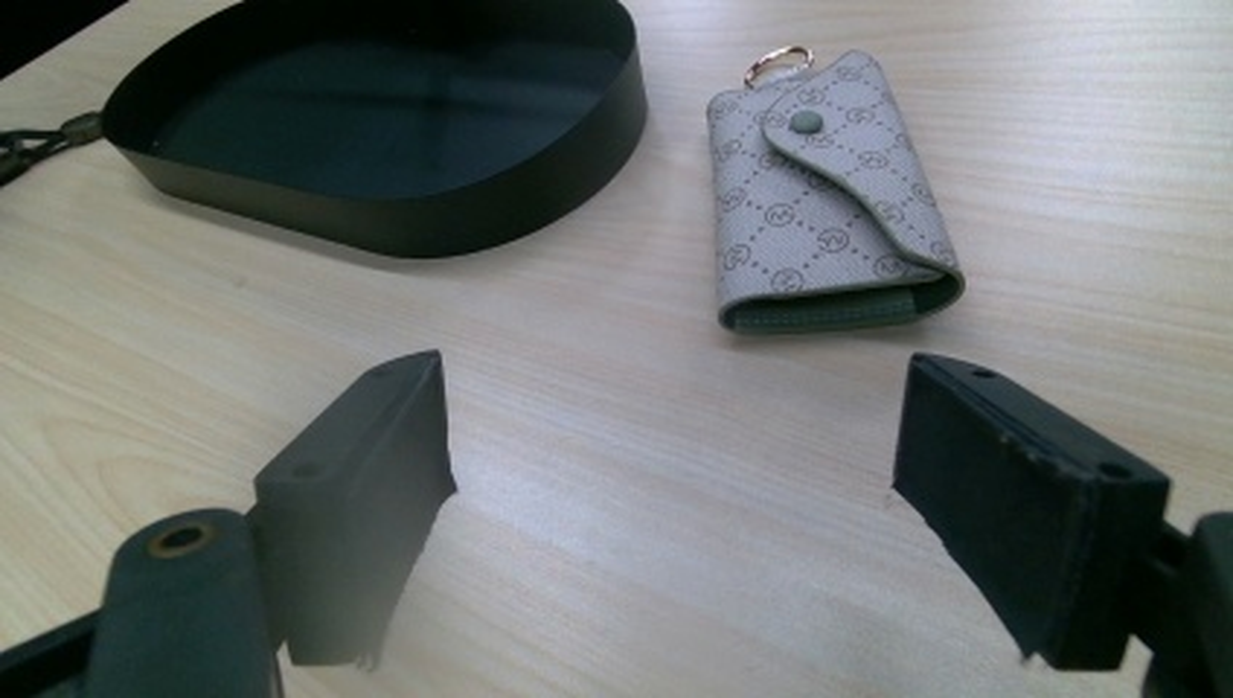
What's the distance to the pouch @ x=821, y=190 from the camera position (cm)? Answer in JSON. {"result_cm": 19}
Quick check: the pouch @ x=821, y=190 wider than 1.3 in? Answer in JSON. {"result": true}
